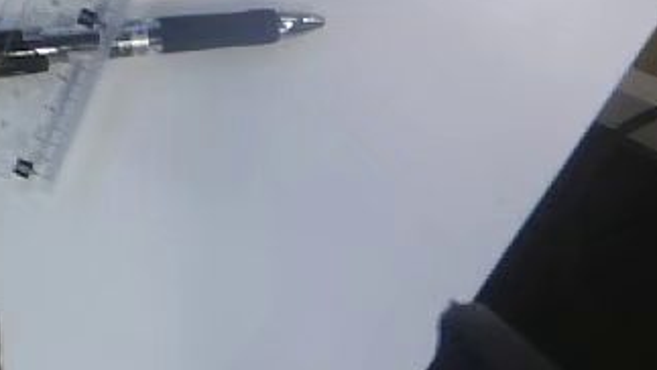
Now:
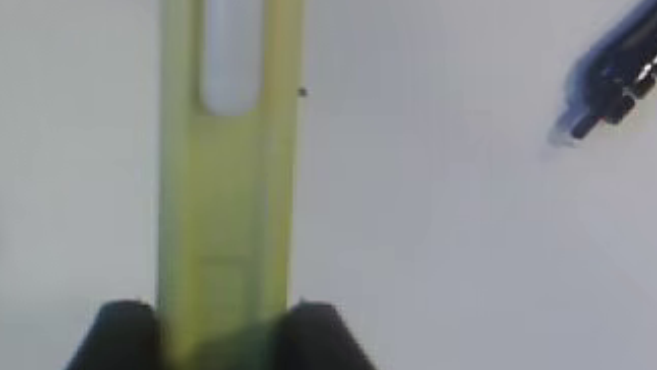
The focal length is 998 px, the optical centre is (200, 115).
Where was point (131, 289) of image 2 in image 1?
out of view
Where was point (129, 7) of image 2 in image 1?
out of view
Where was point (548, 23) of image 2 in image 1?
out of view
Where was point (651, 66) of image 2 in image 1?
out of view
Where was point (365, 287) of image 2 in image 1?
out of view
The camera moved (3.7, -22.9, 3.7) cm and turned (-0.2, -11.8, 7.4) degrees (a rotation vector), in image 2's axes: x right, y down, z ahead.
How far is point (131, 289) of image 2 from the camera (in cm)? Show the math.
In image 1: out of view, so can't triangulate
Depth ≈ 27.9 cm
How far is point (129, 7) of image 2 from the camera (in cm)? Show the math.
In image 1: out of view, so can't triangulate
Depth ≈ 27.6 cm
